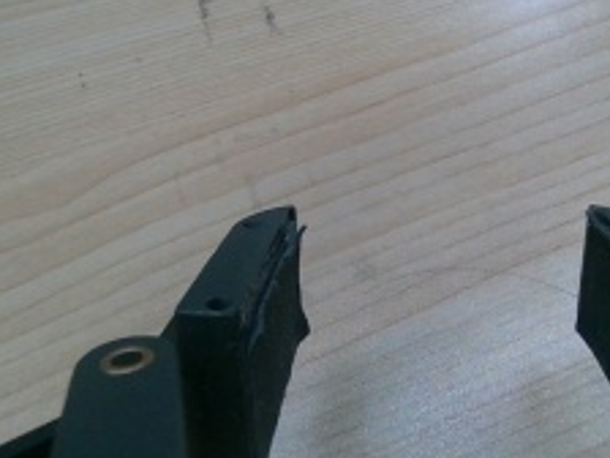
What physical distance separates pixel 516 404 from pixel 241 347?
7.6cm

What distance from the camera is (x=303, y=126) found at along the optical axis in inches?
6.76

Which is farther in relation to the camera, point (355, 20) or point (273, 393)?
point (355, 20)

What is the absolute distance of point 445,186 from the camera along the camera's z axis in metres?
0.153

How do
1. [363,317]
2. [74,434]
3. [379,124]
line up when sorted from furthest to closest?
[379,124] > [363,317] > [74,434]

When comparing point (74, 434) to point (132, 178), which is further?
point (132, 178)

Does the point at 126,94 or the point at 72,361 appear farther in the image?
the point at 126,94

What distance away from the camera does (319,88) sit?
17.8 centimetres

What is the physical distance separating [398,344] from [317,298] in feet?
0.075

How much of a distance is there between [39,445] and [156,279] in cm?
8.7

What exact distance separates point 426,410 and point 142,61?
0.142 m

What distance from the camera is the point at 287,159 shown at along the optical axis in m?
0.166

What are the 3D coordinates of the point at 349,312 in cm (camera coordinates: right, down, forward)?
(1.1, 2.0, 14.0)

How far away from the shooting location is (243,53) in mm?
192

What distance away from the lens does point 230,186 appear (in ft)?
0.541

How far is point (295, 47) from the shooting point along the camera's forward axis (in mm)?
189

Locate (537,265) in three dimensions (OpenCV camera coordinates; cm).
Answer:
(5.6, 0.9, 13.6)

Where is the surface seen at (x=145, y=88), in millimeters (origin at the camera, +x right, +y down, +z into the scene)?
(-49, -44, 191)

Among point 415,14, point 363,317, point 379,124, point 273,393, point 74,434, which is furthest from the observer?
point 415,14

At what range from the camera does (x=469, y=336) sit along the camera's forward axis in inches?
5.15

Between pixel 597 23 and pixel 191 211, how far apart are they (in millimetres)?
135

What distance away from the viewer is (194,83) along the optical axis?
18.9 centimetres

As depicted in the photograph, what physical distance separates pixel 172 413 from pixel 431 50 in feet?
0.488
